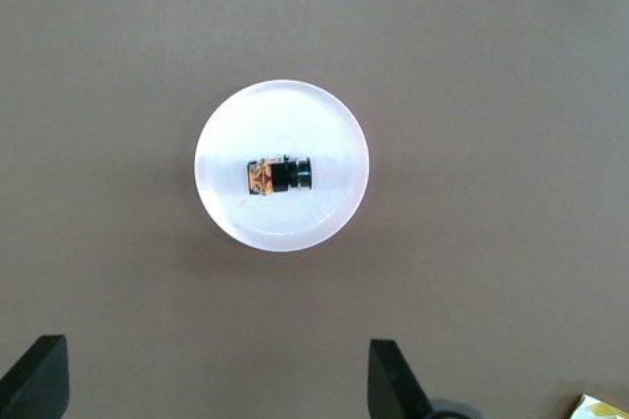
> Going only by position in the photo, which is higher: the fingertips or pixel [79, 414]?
The fingertips
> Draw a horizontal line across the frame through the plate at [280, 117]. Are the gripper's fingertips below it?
Yes
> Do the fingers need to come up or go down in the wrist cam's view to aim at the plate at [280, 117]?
Up
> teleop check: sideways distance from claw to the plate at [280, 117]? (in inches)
Right 1.6in
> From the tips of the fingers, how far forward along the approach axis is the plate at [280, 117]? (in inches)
About 15.7in
